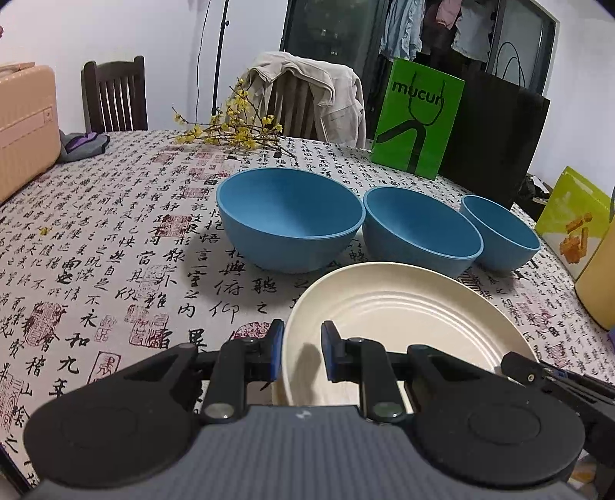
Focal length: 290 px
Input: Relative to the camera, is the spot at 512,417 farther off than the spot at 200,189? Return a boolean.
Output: False
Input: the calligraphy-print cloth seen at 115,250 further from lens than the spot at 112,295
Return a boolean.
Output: True
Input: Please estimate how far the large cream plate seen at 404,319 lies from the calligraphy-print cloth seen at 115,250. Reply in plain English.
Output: It comes to 316 millimeters.
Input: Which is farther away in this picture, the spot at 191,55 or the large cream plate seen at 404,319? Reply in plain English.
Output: The spot at 191,55 is the more distant one.
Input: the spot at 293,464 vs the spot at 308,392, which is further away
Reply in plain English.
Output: I think the spot at 308,392.
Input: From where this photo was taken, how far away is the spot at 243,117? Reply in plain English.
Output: About 613 millimeters from the camera.
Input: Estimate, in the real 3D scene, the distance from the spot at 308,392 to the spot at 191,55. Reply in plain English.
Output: They're about 2017 millimeters apart.
